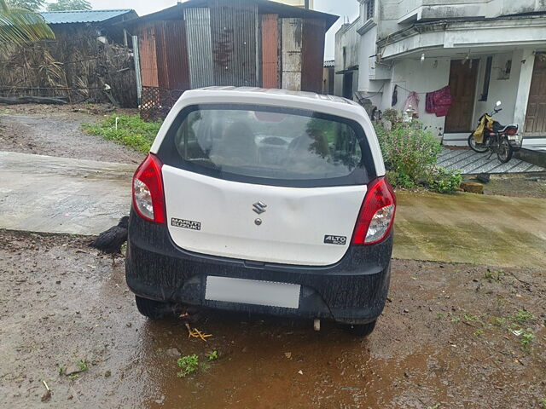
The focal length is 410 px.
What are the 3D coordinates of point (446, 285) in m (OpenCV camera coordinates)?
(1.55, 0.72, 3.65)

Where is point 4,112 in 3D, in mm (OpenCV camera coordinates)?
(-8630, -2950, 13148)

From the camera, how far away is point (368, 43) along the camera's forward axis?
13398 millimetres

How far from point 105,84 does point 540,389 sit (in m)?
16.6

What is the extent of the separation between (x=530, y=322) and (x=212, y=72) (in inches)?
442

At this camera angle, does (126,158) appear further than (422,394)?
Yes

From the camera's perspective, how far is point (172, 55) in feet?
41.0

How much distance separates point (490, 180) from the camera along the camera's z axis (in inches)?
363

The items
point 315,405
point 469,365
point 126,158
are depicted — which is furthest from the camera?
point 126,158

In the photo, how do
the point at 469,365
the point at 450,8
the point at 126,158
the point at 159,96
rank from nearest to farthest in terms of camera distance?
the point at 469,365 < the point at 126,158 < the point at 450,8 < the point at 159,96

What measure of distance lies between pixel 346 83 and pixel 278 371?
18255mm

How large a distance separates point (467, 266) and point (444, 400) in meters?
2.10

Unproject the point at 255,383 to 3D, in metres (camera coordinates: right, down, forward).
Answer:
(-0.10, 1.00, 2.29)

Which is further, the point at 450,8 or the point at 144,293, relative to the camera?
the point at 450,8

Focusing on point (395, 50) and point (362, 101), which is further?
point (362, 101)

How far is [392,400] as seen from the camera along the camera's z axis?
223cm

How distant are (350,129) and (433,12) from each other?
9890mm

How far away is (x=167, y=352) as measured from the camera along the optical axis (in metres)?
2.51

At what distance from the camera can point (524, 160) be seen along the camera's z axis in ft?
33.4

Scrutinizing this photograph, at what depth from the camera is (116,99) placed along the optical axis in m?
15.6

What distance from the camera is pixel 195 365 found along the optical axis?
7.82 ft

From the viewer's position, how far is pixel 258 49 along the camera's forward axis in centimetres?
1219

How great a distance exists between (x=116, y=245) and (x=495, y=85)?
11.6 m
